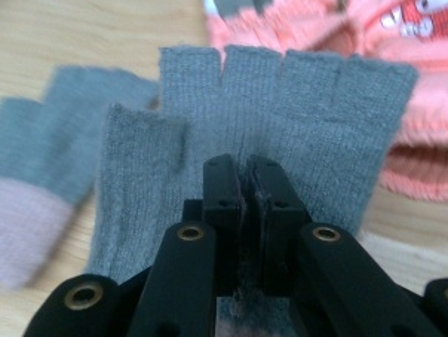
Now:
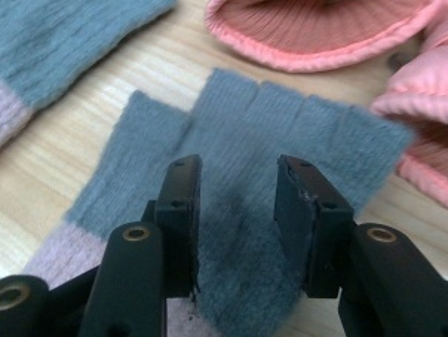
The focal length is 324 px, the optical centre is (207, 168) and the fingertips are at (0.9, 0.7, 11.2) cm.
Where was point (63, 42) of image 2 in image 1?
[82, 144]
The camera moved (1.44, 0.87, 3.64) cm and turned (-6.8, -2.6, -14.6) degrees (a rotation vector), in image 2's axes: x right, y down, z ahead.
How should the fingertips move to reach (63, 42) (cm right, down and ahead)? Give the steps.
In image 1: (82, 144)
Lens distortion: small
Without the rotation = (82, 144) rotated by (6.8, 2.6, 14.6) degrees = (111, 77)
Disparity in x = 111 − 63 = 48 px
Pixels from centre = 111 − 207 = -96 px
Depth = (focal length × move right − pixels from centre × move ahead) / disparity = (324 × 1.44 − (-96) × 3.64) / 48 = (466.56 − (-349.44)) / 48 = 816 / 48 = 17.0 cm
Right of the camera = (x − centre x) × depth / focal length = (63 − 207) × 17.0 / 324 = -7.6 cm
Down from the camera = (y − centre y) × depth / focal length = (42 − 168) × 17.0 / 324 = -6.6 cm
Offset = (right, down, depth) − fingertips = (-7.6, -6.6, 17.0) − (0.9, 0.7, 11.2) = (-8.5, -7.3, 5.8) cm
Between the fingers? no
